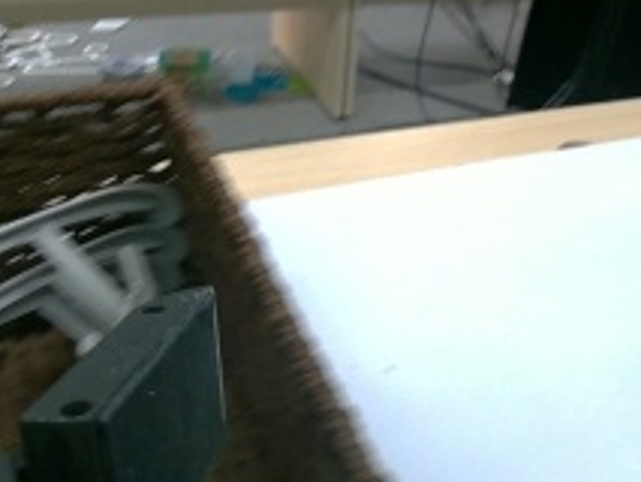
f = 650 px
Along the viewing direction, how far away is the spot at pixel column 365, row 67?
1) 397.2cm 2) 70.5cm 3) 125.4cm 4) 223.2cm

4) 223.2cm

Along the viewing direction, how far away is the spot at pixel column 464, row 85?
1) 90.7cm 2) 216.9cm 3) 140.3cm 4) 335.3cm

2) 216.9cm

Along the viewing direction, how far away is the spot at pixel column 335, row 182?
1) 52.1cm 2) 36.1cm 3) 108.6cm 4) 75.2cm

1) 52.1cm

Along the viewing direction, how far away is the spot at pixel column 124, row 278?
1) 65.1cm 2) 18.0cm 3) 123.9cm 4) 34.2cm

4) 34.2cm

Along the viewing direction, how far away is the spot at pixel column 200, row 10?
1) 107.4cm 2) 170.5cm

2) 170.5cm

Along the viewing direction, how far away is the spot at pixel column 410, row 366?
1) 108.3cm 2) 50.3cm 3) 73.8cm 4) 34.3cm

4) 34.3cm

